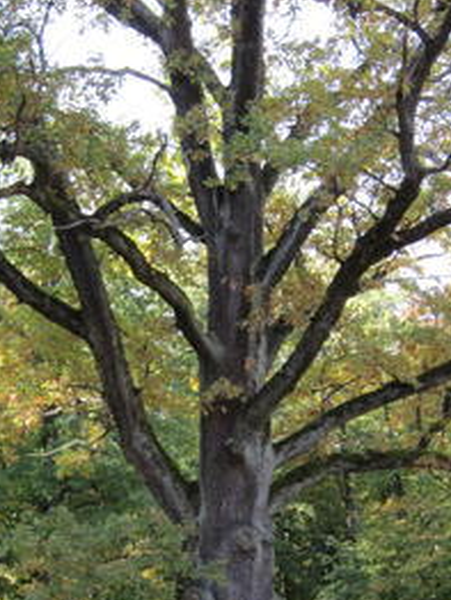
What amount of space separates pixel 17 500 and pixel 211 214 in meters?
21.8

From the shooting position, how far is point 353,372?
1621 centimetres

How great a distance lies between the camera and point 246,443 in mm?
15313

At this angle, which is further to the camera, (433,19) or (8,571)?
(8,571)

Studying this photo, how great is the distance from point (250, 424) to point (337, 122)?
429 centimetres

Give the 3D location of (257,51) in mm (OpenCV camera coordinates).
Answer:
(439, -3356, 16386)

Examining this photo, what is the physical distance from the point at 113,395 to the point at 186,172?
3.96m

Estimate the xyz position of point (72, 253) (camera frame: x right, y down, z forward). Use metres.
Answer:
(-1.81, -0.55, 14.35)

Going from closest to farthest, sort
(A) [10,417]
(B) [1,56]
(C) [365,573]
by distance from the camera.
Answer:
1. (B) [1,56]
2. (A) [10,417]
3. (C) [365,573]

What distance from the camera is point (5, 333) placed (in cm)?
1769

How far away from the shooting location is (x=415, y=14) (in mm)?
11882

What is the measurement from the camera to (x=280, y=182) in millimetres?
18275

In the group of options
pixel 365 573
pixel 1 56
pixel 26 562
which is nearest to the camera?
pixel 1 56

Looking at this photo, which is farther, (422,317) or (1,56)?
(422,317)

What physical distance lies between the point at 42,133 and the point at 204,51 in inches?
225

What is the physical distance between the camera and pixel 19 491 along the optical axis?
3542cm

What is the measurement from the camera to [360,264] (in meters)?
13.7

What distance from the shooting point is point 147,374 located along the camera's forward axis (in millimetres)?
17422

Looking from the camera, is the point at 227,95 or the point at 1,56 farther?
the point at 227,95

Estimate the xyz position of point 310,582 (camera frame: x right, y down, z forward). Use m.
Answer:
(3.54, 11.82, 49.63)

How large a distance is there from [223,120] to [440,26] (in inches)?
168

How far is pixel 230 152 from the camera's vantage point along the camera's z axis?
43.8 feet

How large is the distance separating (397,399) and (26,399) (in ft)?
18.2
